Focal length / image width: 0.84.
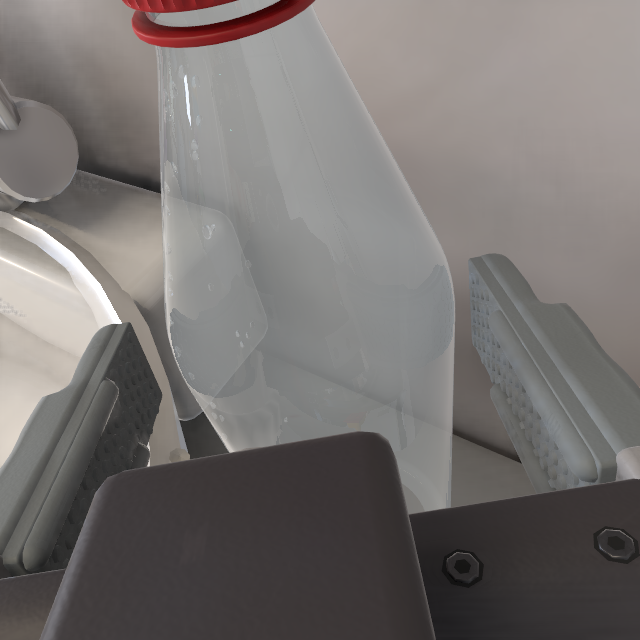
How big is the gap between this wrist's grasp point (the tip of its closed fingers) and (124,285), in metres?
0.113

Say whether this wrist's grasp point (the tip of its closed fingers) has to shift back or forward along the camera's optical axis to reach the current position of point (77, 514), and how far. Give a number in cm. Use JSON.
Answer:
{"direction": "back", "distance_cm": 4.9}

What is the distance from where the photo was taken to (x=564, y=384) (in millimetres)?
101

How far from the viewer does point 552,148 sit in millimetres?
159

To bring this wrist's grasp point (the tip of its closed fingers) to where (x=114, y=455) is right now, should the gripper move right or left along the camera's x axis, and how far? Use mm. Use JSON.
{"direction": "left", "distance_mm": 44}

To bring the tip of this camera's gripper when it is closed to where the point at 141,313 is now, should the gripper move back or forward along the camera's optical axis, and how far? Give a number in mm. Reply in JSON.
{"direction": "forward", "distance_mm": 75}

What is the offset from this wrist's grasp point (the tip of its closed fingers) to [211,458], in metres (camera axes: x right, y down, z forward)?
(-0.007, 0.011, -0.102)

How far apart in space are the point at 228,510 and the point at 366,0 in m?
0.156

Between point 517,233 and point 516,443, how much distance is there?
0.091 metres

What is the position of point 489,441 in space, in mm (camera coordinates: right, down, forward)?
(93, 66, 298)

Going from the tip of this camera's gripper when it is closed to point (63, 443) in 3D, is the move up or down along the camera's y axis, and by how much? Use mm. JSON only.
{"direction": "down", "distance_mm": 23}

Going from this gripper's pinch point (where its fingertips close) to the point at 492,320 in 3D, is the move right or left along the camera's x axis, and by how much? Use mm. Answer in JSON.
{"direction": "right", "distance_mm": 43}

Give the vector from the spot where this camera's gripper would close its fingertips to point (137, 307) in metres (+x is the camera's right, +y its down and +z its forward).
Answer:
(-0.074, -0.008, 0.074)

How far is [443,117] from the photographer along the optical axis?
17.1 cm

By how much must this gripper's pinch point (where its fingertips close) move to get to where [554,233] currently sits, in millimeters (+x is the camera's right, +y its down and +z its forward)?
(82, -32, 21)

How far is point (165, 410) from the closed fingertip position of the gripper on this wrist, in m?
0.063

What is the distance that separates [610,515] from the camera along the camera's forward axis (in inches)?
2.60

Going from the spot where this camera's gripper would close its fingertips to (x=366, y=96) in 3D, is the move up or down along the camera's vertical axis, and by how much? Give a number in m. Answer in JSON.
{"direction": "up", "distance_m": 0.078}

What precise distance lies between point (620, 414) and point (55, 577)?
9.0 centimetres

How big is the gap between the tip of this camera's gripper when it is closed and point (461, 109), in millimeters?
83
